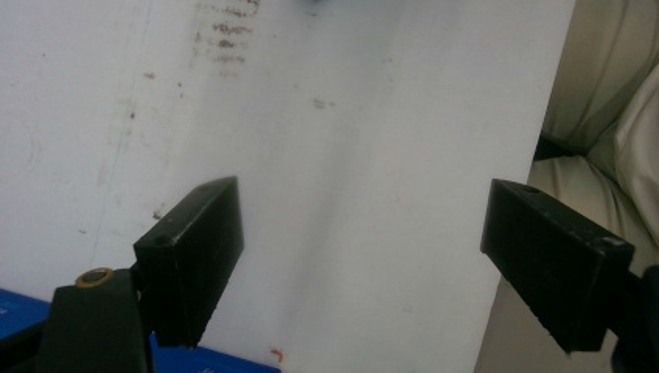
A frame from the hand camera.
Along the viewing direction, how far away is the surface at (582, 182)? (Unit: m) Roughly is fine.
0.38
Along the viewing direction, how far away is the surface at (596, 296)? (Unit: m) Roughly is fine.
0.07
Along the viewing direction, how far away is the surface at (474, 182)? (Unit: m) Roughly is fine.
0.25
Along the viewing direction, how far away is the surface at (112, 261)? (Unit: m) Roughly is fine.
0.25
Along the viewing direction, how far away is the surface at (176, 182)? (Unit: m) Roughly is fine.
0.25
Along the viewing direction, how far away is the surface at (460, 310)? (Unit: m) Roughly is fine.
0.25
